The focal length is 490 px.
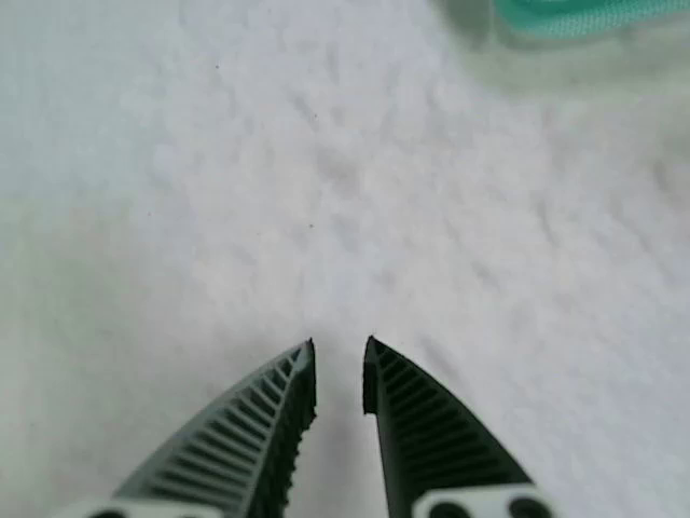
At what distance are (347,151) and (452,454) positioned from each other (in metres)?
0.116

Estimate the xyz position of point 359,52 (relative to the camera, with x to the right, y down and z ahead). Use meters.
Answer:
(0.006, -0.078, 0.183)

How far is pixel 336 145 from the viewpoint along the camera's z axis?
176mm

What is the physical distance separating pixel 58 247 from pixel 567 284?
0.616ft

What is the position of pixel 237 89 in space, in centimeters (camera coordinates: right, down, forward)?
(-4.2, -6.7, 19.1)

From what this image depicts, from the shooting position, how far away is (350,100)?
7.02 inches

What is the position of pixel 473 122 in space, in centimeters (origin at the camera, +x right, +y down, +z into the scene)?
(4.5, -4.8, 17.0)

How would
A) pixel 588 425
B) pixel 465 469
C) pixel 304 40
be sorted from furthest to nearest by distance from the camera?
pixel 304 40, pixel 588 425, pixel 465 469

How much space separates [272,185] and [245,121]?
0.029 m

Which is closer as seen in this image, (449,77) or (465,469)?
(465,469)

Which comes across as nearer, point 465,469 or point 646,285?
point 465,469

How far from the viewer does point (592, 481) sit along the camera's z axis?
0.142m

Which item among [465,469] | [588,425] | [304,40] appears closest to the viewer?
[465,469]

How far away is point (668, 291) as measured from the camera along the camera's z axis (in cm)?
14.6

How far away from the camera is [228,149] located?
0.184m

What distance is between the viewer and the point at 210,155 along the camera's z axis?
0.185 meters

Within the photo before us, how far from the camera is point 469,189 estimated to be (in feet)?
0.542

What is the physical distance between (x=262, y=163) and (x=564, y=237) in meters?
0.108

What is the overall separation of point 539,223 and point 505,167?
22 mm

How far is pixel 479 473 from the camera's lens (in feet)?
0.271

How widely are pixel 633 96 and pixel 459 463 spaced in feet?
0.462

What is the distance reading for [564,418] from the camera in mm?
145
